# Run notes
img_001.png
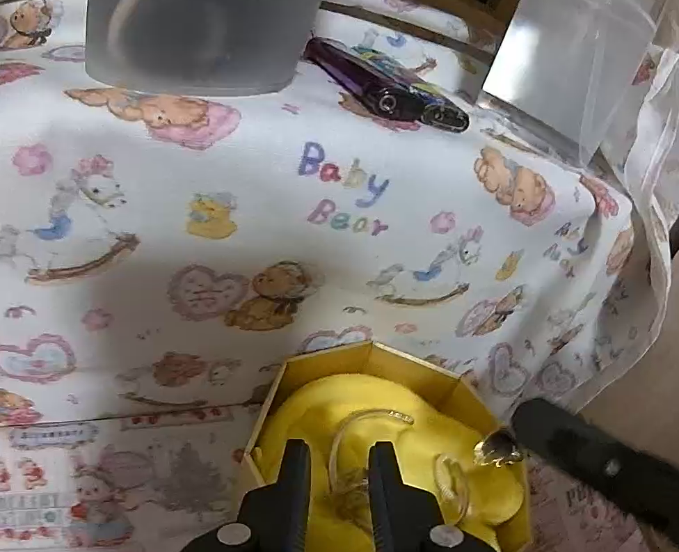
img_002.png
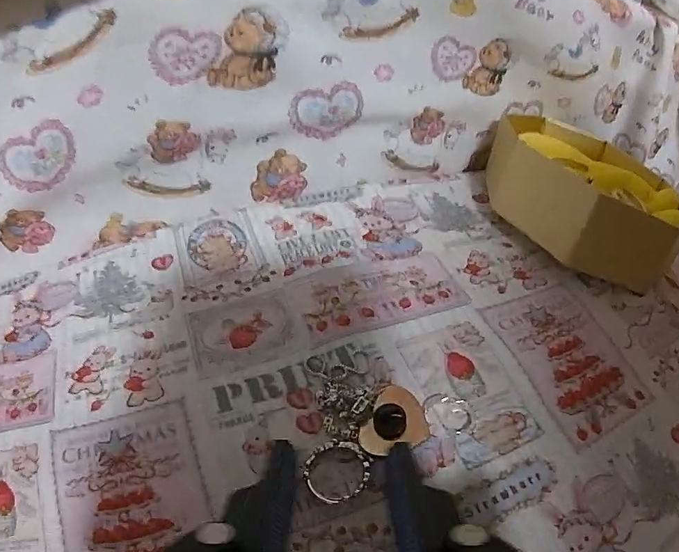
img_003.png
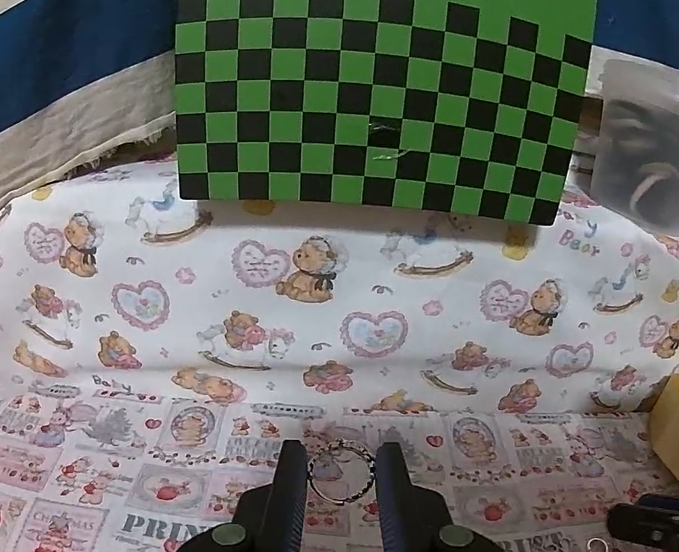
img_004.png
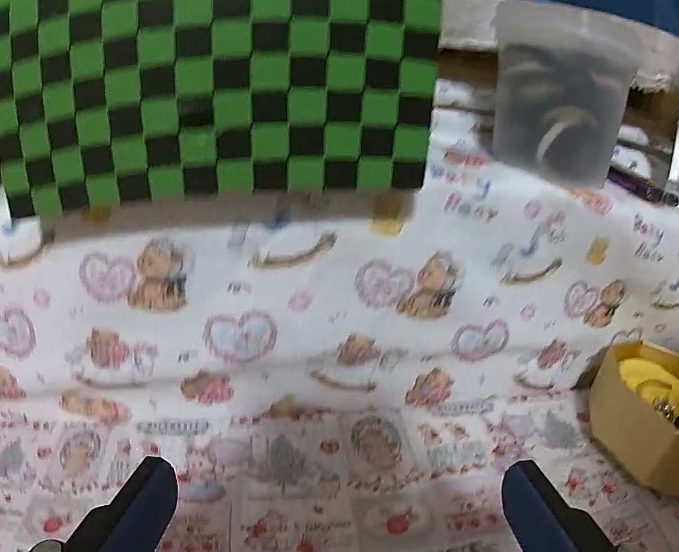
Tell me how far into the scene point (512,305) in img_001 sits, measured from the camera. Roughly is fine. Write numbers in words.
nine inches
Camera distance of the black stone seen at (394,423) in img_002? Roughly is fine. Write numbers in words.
five inches
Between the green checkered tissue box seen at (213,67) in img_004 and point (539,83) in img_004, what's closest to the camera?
the green checkered tissue box seen at (213,67) in img_004
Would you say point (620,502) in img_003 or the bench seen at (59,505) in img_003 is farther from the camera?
point (620,502) in img_003
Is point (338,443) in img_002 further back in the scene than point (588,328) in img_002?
no
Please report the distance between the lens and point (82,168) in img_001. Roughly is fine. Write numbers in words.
four inches
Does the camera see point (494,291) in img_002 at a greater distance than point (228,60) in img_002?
yes
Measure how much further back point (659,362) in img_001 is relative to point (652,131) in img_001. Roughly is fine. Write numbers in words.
two inches
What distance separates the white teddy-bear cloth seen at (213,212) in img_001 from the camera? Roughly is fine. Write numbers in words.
five inches
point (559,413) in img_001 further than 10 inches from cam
no
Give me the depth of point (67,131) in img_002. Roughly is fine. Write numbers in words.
six inches
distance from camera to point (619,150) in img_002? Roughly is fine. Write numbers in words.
nine inches
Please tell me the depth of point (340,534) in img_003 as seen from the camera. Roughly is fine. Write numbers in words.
seven inches
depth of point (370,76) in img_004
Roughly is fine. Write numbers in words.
six inches
